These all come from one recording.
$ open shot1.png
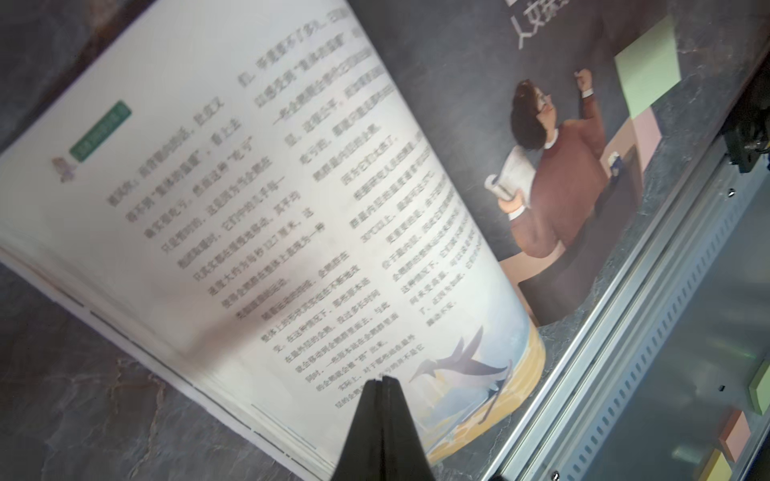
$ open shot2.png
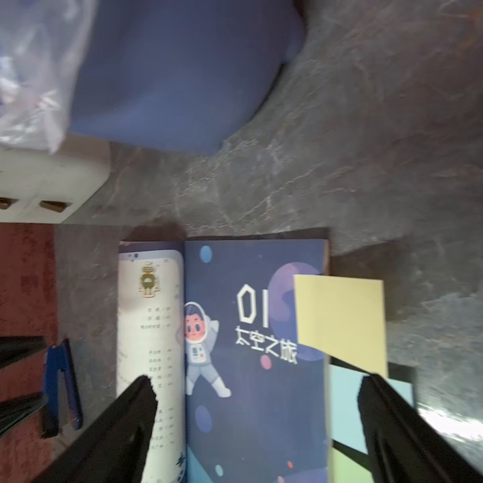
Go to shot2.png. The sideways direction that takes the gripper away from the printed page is right.
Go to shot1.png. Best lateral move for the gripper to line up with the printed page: left.
